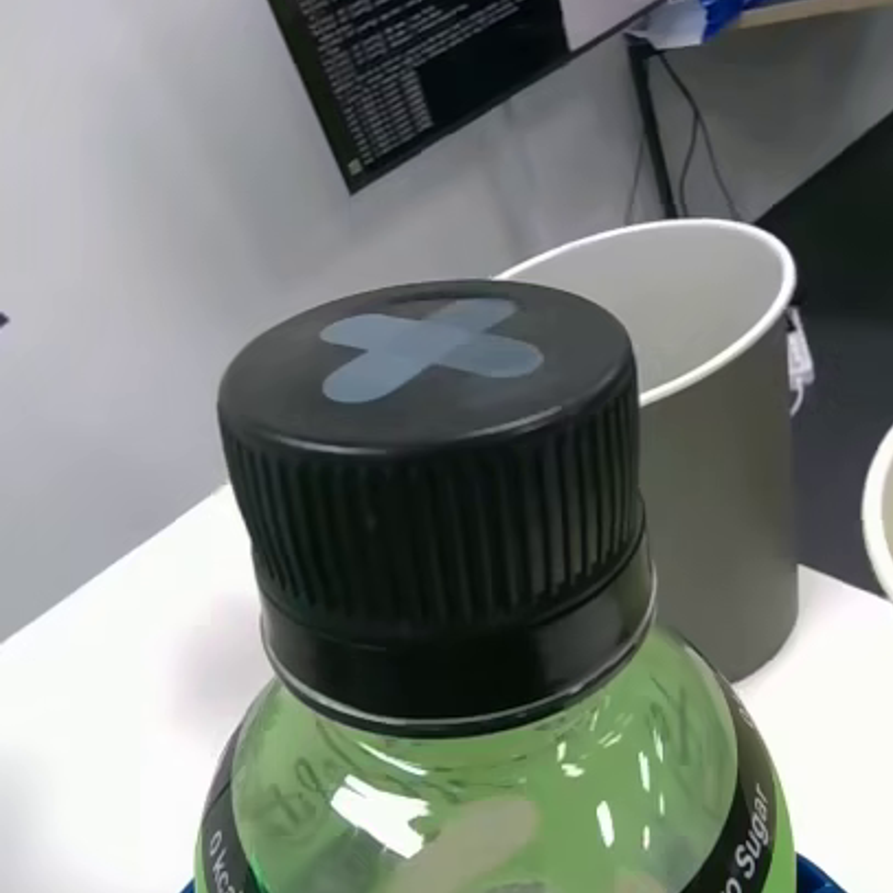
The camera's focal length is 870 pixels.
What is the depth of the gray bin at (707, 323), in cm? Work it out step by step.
Physical size ~ 24.5 cm
Opposite edges: (629, 229), (798, 591)
Size in the image = sqrt((798 - 629)**2 + (591 - 229)**2) = 400 px
Distance = focal length * physical size / size in the image = 870 * 24.5 / 400 = 53.3 cm
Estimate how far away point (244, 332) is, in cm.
177.7
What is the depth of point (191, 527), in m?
0.93
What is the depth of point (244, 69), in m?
1.61
